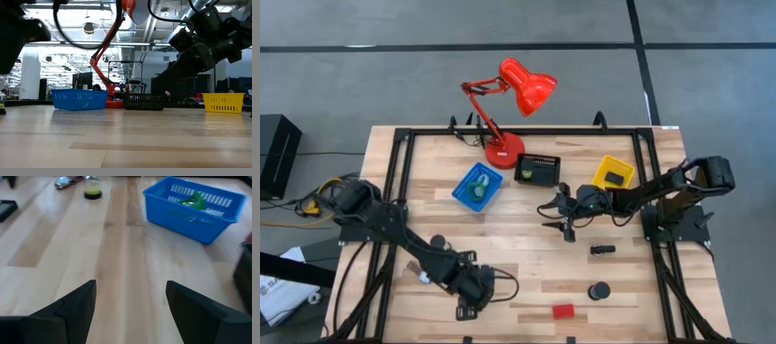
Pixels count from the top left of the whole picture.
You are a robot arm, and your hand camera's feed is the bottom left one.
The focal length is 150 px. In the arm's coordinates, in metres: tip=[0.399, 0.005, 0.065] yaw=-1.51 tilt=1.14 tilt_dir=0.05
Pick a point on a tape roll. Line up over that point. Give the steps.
Tape roll: at (92, 196)
Going straight down, the gripper lands at: (126, 328)
Error right in the image ≈ -0.070 m
Error up in the image ≈ 0.305 m
Image right, in the arm's axes = (cos(yaw), sin(yaw)) = (cos(-1.51), sin(-1.51)) = (0.061, -0.998)
Image up, in the arm's axes = (-sin(yaw), cos(yaw)) = (0.998, 0.061)
Move = error right × image right + error up × image up = -0.070 × (0.061, -0.998) + 0.305 × (0.998, 0.061) = (0.300, 0.088) m
Goal = tip + move = (0.399, 0.005) + (0.300, 0.088) = (0.699, 0.093) m
Distance to move = √(0.300² + 0.088²) = 0.313 m
Lined up to begin with (within 0.02 m)? 0.313 ≥ 0.02, so no
